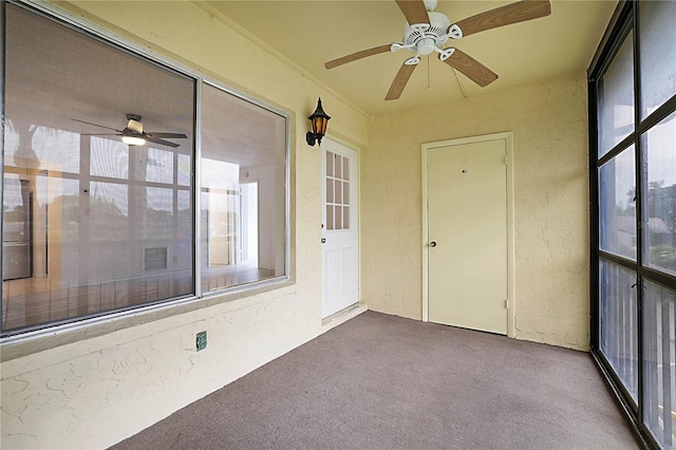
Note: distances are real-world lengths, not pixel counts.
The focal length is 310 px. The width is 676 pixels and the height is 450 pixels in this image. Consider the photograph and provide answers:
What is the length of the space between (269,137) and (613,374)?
10.8ft

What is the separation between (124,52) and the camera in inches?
69.6

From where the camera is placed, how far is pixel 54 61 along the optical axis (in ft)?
4.96

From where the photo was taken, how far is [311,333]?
10.1 feet

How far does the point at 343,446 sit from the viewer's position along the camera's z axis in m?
1.64

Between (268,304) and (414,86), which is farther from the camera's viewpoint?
(414,86)

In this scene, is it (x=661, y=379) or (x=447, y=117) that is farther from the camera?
(x=447, y=117)

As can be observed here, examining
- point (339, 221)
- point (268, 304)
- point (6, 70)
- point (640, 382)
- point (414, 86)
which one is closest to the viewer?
point (6, 70)

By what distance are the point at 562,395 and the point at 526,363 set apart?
481 millimetres

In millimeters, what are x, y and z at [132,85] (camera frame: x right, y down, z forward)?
(-1218, -829, 1820)

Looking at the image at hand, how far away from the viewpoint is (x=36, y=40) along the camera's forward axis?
1452 millimetres

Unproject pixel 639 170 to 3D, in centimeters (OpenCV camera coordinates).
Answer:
(168, -30, 172)

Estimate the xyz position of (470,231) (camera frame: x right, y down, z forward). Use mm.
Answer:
(1478, 77, 3424)

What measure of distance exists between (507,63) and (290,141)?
82.0 inches

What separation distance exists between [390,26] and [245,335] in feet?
8.45

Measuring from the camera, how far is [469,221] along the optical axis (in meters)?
3.43

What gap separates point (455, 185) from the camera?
11.5ft

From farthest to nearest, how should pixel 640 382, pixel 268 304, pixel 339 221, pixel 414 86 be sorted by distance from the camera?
pixel 339 221, pixel 414 86, pixel 268 304, pixel 640 382

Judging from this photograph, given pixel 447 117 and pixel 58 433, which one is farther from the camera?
pixel 447 117

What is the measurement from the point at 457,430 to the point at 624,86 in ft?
8.08

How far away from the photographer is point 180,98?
2.06 m

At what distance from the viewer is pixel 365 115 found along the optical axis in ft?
13.4

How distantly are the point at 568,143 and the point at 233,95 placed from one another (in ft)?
10.1
